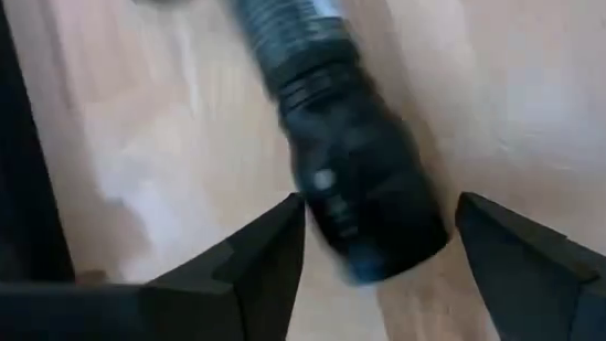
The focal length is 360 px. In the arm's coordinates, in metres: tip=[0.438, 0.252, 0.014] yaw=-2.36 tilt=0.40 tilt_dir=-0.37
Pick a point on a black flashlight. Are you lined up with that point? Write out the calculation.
Black flashlight: at (339, 159)
Where the gripper would land: (384, 207)
Offset right in the image ≈ -0.011 m
Offset up in the image ≈ 0.015 m
Image right, in the arm's axes = (cos(yaw), sin(yaw)) = (cos(-2.36), sin(-2.36)) = (-0.710, -0.704)
Image up, in the arm's axes = (-sin(yaw), cos(yaw)) = (0.704, -0.710)
Move = offset right × image right + offset up × image up = -0.011 × (-0.710, -0.704) + 0.015 × (0.704, -0.710) = (0.018, -0.003) m
Target = tip + move = (0.438, 0.252) + (0.018, -0.003) = (0.456, 0.249) m
Distance to move = √(0.018² + (-0.003)²) = 0.018 m
Lined up (within 0.02 m)? 0.018 < 0.02, so yes
